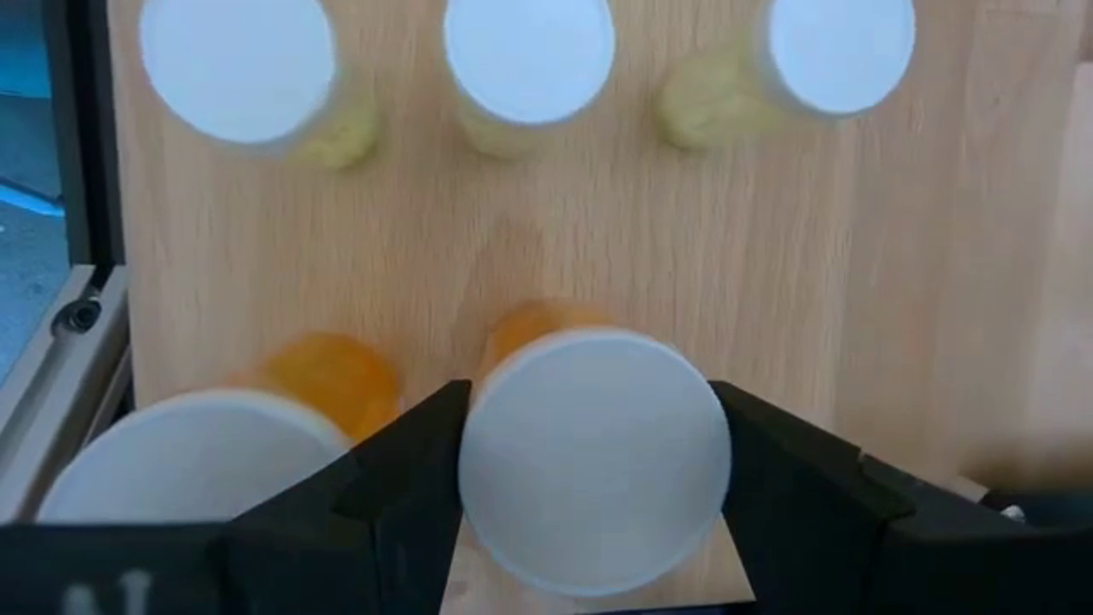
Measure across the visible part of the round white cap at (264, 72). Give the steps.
Real span ≈ 2.5 cm
Edges: (147, 72), (335, 72)
Span in the image = 335 - 147 = 188 px
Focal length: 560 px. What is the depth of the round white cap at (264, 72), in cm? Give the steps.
Depth = focal length × real span / span in the image = 560 × 2.5 / 188 = 7.4 cm
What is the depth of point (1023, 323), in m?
0.226
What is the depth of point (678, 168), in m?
0.152
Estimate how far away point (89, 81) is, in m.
0.161
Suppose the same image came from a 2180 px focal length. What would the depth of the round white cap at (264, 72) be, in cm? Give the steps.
Depth = focal length × real span / span in the image = 2180 × 2.5 / 188 = 29.0 cm
